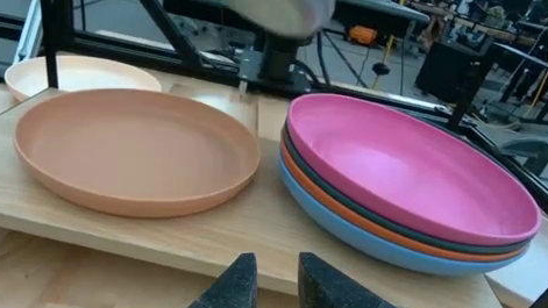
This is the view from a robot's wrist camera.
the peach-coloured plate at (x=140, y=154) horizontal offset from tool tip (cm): 9.7 to the left
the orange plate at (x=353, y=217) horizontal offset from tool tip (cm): 5.3 to the right
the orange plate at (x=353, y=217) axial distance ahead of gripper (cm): 11.1
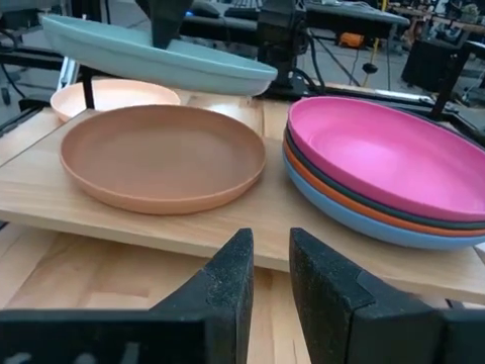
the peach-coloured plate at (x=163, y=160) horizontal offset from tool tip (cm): 8.8 to the left
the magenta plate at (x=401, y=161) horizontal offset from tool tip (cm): 14.8 to the right
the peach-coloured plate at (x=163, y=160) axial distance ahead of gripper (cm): 20.8
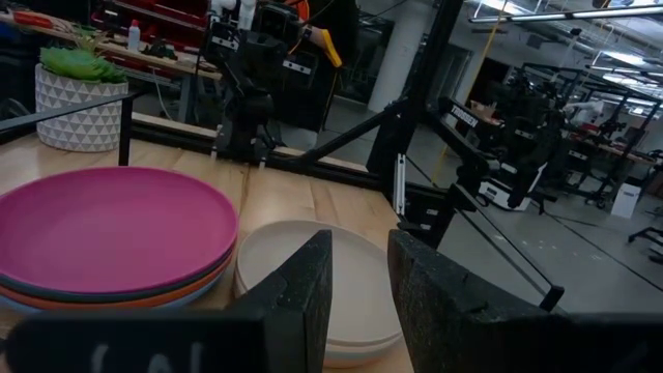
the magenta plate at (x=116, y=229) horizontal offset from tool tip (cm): 22.3 to the left
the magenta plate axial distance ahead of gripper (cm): 19.4
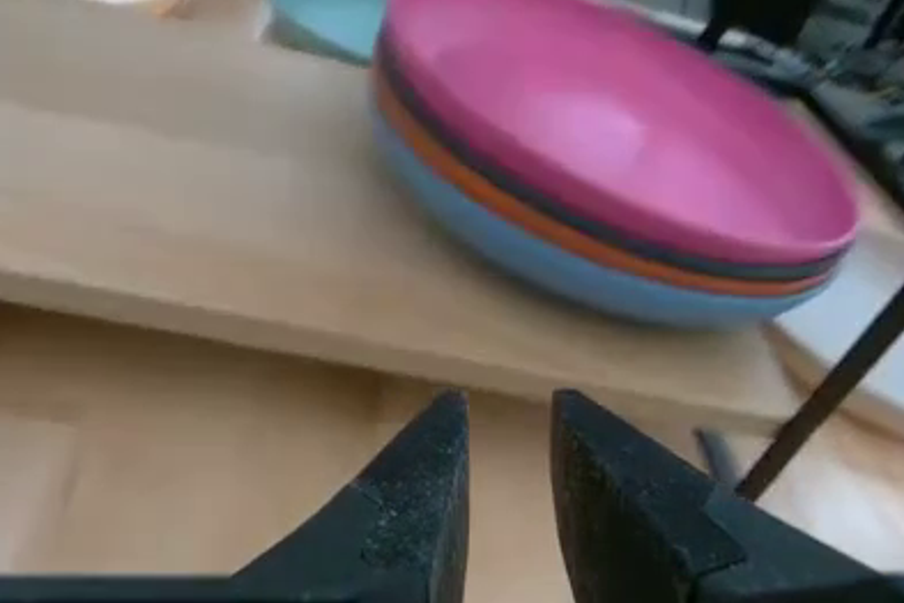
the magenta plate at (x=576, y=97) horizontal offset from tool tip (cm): 4.5 to the right
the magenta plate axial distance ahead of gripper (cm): 23.6
